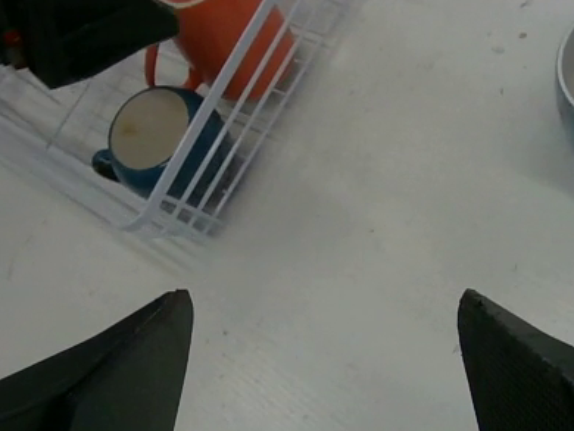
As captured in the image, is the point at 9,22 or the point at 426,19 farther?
the point at 426,19

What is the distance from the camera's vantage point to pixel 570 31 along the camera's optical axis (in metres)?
0.294

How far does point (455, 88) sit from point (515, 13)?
0.072 meters

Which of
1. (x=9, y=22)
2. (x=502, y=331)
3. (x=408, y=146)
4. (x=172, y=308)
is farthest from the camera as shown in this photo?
(x=408, y=146)

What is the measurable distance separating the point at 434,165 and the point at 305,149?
102mm

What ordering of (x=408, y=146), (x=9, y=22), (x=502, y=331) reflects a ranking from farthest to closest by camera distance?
(x=408, y=146), (x=9, y=22), (x=502, y=331)

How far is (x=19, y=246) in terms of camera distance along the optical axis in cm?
53.8

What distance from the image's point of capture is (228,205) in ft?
1.521

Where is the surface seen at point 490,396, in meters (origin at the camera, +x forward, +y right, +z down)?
(0.120, 0.044, 0.039)

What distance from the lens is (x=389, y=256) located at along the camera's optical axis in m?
0.400

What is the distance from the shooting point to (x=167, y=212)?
482mm

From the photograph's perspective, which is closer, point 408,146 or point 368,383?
point 368,383

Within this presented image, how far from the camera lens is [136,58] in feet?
1.795

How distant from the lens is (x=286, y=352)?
1.345 ft

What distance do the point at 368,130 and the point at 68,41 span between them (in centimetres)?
22.4

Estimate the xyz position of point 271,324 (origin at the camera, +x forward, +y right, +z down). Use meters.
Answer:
(0.420, -0.011, 0.079)

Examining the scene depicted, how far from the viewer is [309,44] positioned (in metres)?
0.477

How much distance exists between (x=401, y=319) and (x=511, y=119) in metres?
0.158

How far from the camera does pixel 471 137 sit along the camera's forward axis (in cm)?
40.1

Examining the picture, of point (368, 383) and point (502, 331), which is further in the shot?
point (368, 383)

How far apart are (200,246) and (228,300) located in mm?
52

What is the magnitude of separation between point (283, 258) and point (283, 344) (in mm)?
63

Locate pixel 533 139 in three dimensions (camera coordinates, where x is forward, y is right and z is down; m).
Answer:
(0.384, 0.168, -0.052)
